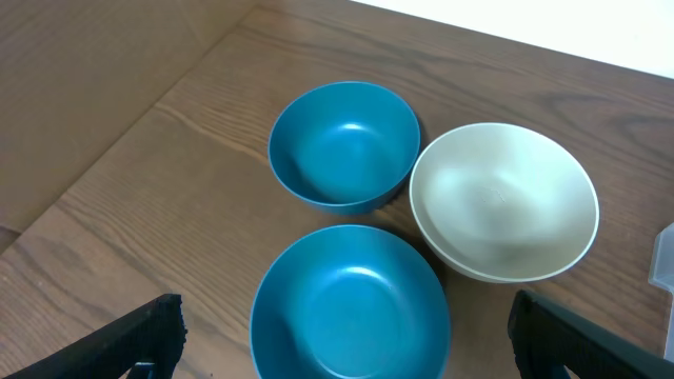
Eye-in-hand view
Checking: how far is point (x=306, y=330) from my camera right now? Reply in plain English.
Point (x=306, y=330) lies at roughly 33.9 cm from the camera.
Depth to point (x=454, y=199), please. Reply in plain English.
From the viewpoint of this photo, point (x=454, y=199) is 39.4 cm away.
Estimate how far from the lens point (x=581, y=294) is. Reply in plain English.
The distance from the camera to point (x=581, y=294) is 33.0 cm.
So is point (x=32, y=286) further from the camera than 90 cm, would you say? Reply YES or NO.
NO.
